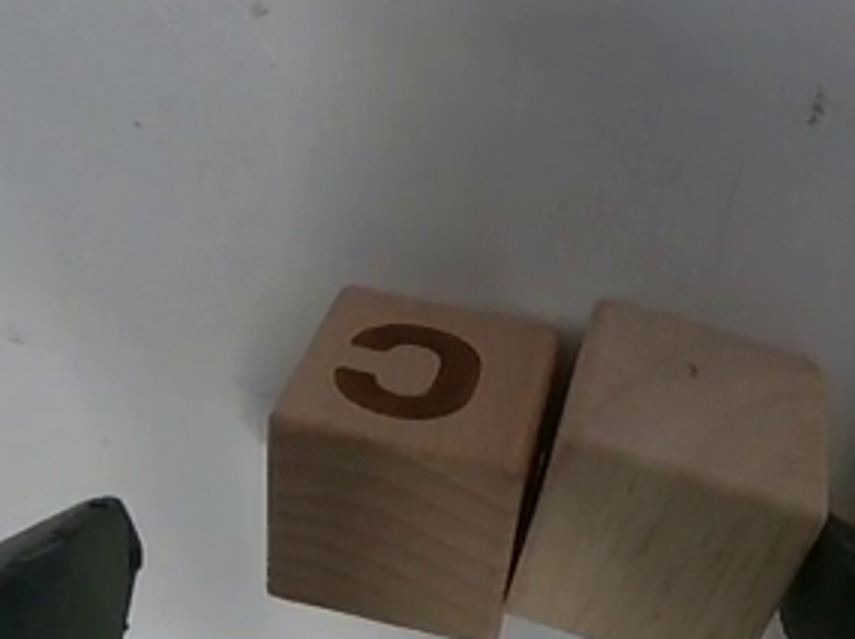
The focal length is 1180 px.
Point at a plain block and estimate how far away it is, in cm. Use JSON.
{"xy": [685, 493], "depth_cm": 13.0}
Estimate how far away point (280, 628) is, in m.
0.20
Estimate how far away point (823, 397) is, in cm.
14.2
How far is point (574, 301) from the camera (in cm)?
15.0
